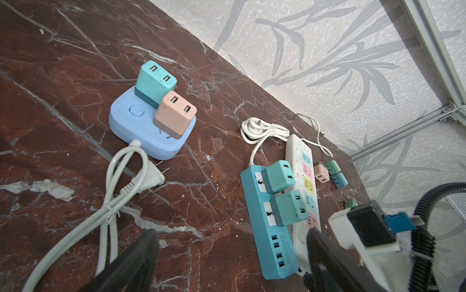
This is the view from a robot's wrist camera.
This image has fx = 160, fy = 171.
Hey, which is nearer the camera, the blue power strip at pixel (275, 250) or the white power strip at pixel (298, 153)?
=> the blue power strip
How far apart, point to point, are the blue power strip at pixel (275, 250) and the white power strip at pixel (298, 153)? A rough figure will do.
=> around 254 millimeters
What gripper opening do I need for the teal plug at pixel (287, 204)? A rough figure will do.
=> around 49 millimeters
